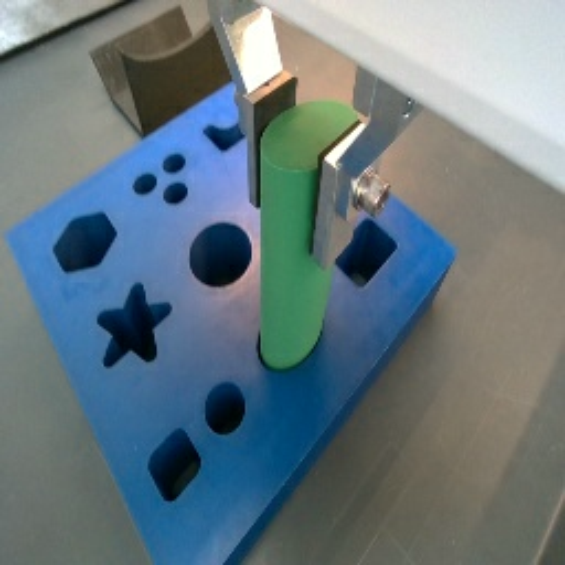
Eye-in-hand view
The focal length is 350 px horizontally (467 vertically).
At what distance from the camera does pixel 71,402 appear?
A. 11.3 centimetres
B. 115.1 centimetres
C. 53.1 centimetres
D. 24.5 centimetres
D. 24.5 centimetres
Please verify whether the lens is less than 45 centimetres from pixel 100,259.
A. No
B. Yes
B. Yes
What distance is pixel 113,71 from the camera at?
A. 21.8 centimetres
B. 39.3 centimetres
B. 39.3 centimetres
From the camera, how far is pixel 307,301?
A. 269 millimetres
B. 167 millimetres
B. 167 millimetres
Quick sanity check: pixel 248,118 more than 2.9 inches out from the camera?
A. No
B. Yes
B. Yes
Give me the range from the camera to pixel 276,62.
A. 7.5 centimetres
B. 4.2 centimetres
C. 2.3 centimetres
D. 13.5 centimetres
D. 13.5 centimetres
